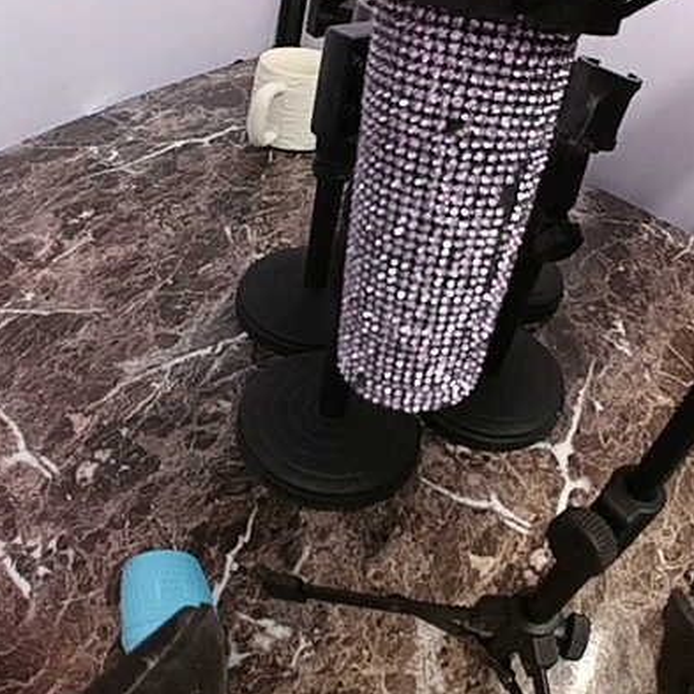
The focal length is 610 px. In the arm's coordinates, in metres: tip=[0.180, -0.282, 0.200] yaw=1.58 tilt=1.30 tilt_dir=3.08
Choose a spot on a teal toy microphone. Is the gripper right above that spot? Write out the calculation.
Teal toy microphone: pixel (163, 581)
Spot straight below the gripper: below the picture
Offset right in the picture ~ -0.081 m
Offset up in the picture ~ 0.063 m
Picture right, in the arm's axes = (cos(yaw), sin(yaw)) = (cos(1.58), sin(1.58)) = (-0.009, 1.000)
Picture up, in the arm's axes = (-sin(yaw), cos(yaw)) = (-1.000, -0.009)
Move = offset right * picture right + offset up * picture up = -0.081 * (-0.009, 1.000) + 0.063 * (-1.000, -0.009) = (-0.062, -0.082) m
Goal = tip + move = (0.180, -0.282) + (-0.062, -0.082) = (0.118, -0.364) m
Distance to move = sqrt((-0.062)**2 + (-0.082)**2) = 0.103 m
Lined up (within 0.02 m)? 0.103 >= 0.02, so no
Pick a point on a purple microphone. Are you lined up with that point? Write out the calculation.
Purple microphone: pixel (465, 90)
Spot straight below the gripper: below the picture
Offset right in the picture ~ -0.012 m
Offset up in the picture ~ 0.061 m
Picture right, in the arm's axes = (cos(yaw), sin(yaw)) = (cos(1.58), sin(1.58)) = (-0.009, 1.000)
Picture up, in the arm's axes = (-sin(yaw), cos(yaw)) = (-1.000, -0.009)
Move = offset right * picture right + offset up * picture up = -0.012 * (-0.009, 1.000) + 0.061 * (-1.000, -0.009) = (-0.061, -0.013) m
Goal = tip + move = (0.180, -0.282) + (-0.061, -0.013) = (0.119, -0.295) m
Distance to move = sqrt((-0.061)**2 + (-0.013)**2) = 0.062 m
Lined up (within 0.02 m)? 0.062 >= 0.02, so no
